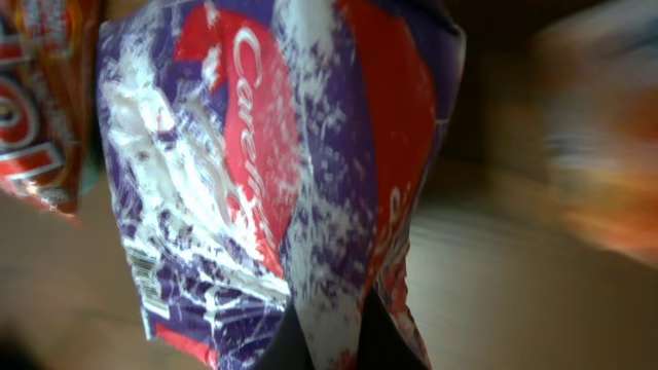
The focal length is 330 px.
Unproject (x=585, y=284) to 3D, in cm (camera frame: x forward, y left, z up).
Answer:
(13.3, -10.5, -4.1)

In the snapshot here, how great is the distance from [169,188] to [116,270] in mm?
198

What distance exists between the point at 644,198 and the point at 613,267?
0.044 meters

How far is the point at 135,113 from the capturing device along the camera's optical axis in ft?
0.392

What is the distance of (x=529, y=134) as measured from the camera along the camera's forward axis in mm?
120

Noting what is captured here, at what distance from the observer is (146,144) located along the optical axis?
0.390 ft

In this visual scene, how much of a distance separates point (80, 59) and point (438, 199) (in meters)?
0.183

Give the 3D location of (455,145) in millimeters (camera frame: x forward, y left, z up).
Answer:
(131, -51, 15)

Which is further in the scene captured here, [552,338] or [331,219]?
[552,338]

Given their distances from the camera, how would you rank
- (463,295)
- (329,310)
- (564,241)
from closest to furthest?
1. (329,310)
2. (564,241)
3. (463,295)

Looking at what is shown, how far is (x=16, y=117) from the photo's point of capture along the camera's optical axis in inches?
5.85

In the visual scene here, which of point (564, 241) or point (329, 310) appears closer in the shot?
point (329, 310)

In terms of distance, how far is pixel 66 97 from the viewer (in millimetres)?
161

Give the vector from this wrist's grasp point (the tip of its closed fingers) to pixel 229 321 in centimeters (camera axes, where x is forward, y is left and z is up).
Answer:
(1.7, 3.2, -1.1)

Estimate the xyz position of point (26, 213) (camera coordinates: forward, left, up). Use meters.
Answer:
(0.282, 0.256, -0.025)

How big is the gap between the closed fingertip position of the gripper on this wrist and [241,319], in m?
0.033

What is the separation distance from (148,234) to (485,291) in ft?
0.475

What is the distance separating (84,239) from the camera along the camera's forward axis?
0.863 feet

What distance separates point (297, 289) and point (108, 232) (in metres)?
0.241

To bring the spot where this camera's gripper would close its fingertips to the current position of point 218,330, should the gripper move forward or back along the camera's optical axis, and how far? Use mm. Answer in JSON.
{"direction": "forward", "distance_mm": 19}

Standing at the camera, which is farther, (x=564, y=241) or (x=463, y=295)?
(x=463, y=295)

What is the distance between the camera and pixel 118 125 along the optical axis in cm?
12.5

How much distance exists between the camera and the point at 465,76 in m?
0.120

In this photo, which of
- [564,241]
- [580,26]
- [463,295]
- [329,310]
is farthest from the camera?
[463,295]

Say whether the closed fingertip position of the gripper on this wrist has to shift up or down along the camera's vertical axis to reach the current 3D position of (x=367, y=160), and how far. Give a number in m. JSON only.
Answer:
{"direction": "up", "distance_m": 0.039}

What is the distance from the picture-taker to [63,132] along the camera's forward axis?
163 mm

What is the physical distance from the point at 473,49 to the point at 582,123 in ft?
0.146
